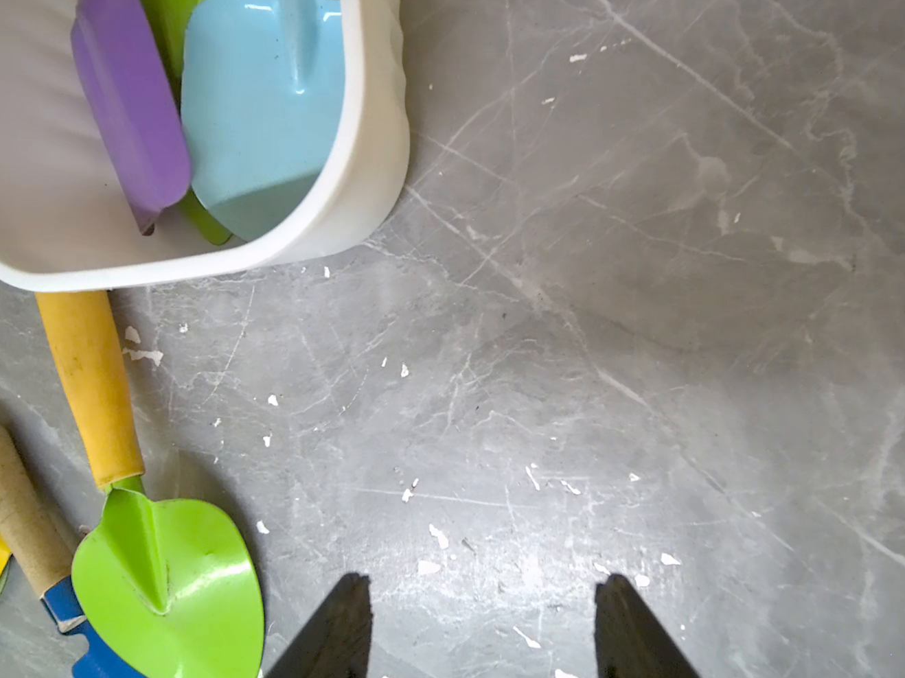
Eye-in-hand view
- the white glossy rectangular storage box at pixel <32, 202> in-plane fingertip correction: Left by 0.168 m, up by 0.052 m.
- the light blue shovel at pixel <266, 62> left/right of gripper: Left.
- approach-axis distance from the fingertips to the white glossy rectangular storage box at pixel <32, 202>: 0.113 m.
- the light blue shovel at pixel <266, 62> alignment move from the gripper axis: Left by 0.080 m, up by 0.096 m.
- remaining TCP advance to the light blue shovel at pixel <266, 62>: 0.136 m.
